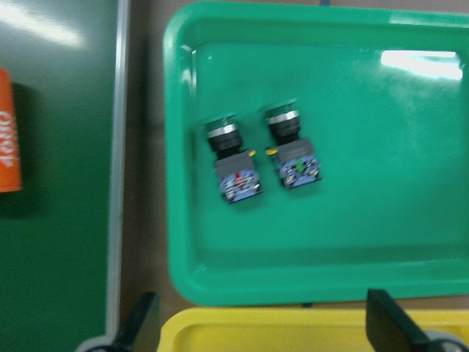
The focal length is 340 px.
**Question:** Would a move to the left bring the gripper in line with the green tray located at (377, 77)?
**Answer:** No

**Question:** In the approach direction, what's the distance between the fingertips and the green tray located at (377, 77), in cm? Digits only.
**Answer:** 18.5

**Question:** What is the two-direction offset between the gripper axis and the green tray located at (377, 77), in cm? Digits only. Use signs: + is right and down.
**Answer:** (12.6, -13.9)

